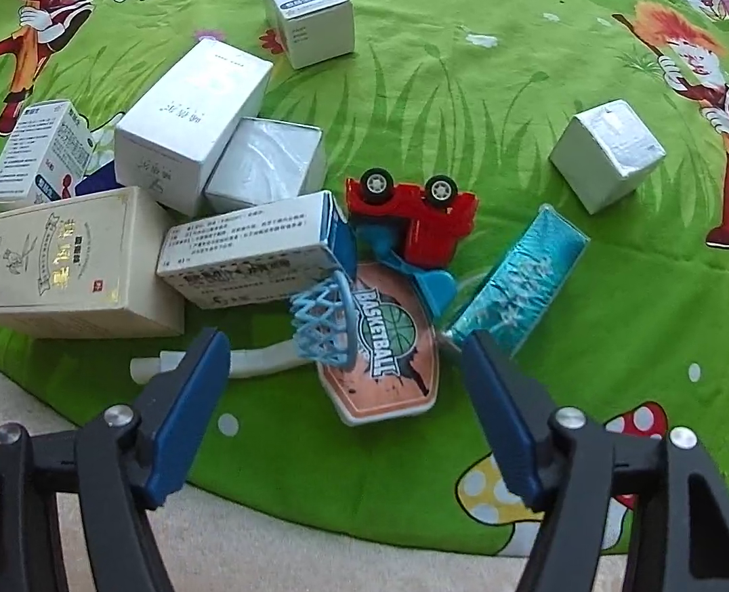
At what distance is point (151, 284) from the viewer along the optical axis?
5.83 inches

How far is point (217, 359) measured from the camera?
108 mm

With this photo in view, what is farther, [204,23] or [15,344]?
[204,23]

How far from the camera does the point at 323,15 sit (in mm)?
186

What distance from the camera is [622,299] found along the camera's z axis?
178 millimetres

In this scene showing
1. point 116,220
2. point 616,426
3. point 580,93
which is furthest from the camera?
point 580,93

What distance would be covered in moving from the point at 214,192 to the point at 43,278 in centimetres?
8.2

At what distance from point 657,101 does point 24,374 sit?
16.77 inches

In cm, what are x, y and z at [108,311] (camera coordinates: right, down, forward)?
(-9.2, 0.9, 13.1)

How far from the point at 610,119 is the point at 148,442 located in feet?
0.721

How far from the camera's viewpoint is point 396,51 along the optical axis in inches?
8.70

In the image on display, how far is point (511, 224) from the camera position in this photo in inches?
7.46

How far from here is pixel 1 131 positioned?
0.711ft

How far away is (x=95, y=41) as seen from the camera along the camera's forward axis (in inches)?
9.43

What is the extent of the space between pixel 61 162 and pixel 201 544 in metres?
0.207

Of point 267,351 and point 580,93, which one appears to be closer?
point 267,351

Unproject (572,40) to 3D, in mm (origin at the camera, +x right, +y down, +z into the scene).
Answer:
(151, -171, 226)

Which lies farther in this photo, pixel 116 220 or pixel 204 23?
pixel 204 23

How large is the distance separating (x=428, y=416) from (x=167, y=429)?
115 mm

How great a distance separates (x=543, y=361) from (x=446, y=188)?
3.44 inches

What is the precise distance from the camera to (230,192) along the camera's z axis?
6.20 inches

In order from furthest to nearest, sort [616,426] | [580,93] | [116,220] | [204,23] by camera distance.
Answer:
[204,23] > [580,93] > [616,426] > [116,220]

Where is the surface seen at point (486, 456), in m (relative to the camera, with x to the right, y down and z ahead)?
(0.051, 0.070, 0.163)
